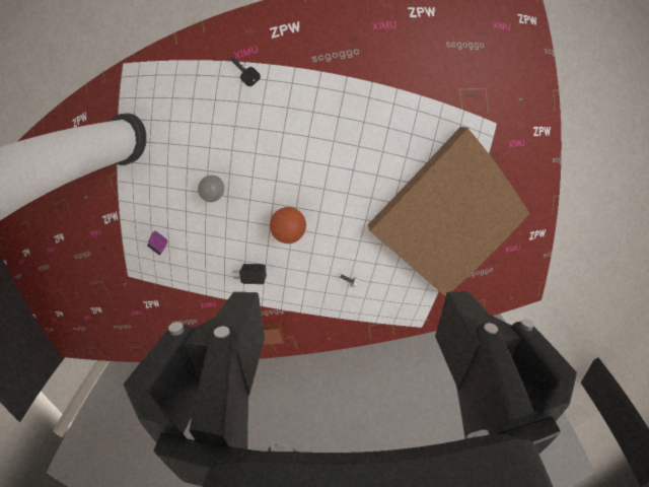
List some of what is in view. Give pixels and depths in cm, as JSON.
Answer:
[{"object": "key", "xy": [246, 73], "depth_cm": 36.0}, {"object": "box", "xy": [450, 213], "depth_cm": 42.8}, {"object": "ball", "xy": [288, 225], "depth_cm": 41.0}, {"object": "plug", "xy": [251, 274], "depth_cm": 47.3}, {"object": "bolt", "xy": [349, 280], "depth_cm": 49.9}]

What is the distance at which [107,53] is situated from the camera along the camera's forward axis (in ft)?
2.838

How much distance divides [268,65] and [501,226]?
459 mm

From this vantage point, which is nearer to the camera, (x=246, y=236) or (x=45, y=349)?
(x=246, y=236)

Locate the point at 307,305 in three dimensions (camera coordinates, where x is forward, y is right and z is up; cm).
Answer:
(53.9, -3.2, -11.8)

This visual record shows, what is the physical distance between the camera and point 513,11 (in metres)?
0.298

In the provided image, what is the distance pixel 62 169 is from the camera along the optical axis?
0.227 meters

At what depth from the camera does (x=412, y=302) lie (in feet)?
1.766

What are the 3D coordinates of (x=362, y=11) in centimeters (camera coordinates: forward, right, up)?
(32.2, 5.5, 33.7)

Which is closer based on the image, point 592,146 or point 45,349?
point 45,349

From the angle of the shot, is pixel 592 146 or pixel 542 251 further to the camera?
pixel 592 146

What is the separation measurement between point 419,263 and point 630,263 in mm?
2471

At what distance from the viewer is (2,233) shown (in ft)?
1.532

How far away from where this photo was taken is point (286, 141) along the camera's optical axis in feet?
1.344

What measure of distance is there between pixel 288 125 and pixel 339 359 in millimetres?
673

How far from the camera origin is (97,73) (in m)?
0.902

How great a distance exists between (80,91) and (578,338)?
3123 mm

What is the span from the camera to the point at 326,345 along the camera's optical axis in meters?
0.586
